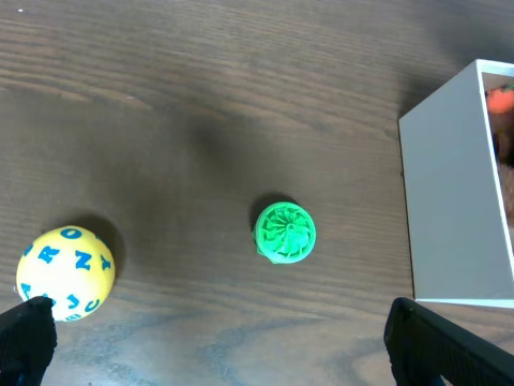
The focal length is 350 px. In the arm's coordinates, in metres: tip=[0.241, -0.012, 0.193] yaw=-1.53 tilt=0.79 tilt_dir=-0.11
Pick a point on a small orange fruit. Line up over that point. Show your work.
Small orange fruit: pixel (502, 97)
Going straight down, the gripper lands at: (178, 311)
Offset right in the image: about 0.269 m
Offset up in the image: about 0.176 m
Image right, in the arm's axes = (cos(yaw), sin(yaw)) = (cos(-1.53), sin(-1.53)) = (0.041, -0.999)
Image up, in the arm's axes = (-sin(yaw), cos(yaw)) = (0.999, 0.041)
Move = offset right * image right + offset up * image up = 0.269 * (0.041, -0.999) + 0.176 * (0.999, 0.041) = (0.187, -0.262) m
Goal = tip + move = (0.241, -0.012) + (0.187, -0.262) = (0.428, -0.274) m
Length of the move = sqrt(0.187^2 + (-0.262)^2) = 0.322 m
Already lined up (within 0.02 m)? 0.322 >= 0.02, so no
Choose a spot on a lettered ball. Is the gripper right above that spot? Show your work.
Lettered ball: pixel (66, 267)
Going straight down, the gripper lands at: (178, 311)
Offset right in the image: about -0.077 m
Offset up in the image: about 0.027 m
Image right, in the arm's axes = (cos(yaw), sin(yaw)) = (cos(-1.53), sin(-1.53)) = (0.041, -0.999)
Image up, in the arm's axes = (-sin(yaw), cos(yaw)) = (0.999, 0.041)
Move = offset right * image right + offset up * image up = -0.077 * (0.041, -0.999) + 0.027 * (0.999, 0.041) = (0.024, 0.078) m
Goal = tip + move = (0.241, -0.012) + (0.024, 0.078) = (0.265, 0.066) m
Length of the move = sqrt(0.024^2 + 0.078^2) = 0.082 m
Lined up (within 0.02 m)? 0.082 >= 0.02, so no
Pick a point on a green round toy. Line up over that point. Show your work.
Green round toy: pixel (285, 226)
Going straight down, the gripper lands at: (178, 311)
Offset right in the image: about 0.085 m
Offset up in the image: about 0.068 m
Image right, in the arm's axes = (cos(yaw), sin(yaw)) = (cos(-1.53), sin(-1.53)) = (0.041, -0.999)
Image up, in the arm's axes = (-sin(yaw), cos(yaw)) = (0.999, 0.041)
Move = offset right * image right + offset up * image up = 0.085 * (0.041, -0.999) + 0.068 * (0.999, 0.041) = (0.071, -0.082) m
Goal = tip + move = (0.241, -0.012) + (0.071, -0.082) = (0.312, -0.094) m
Length of the move = sqrt(0.071^2 + (-0.082)^2) = 0.108 m
Already lined up (within 0.02 m)? 0.108 >= 0.02, so no
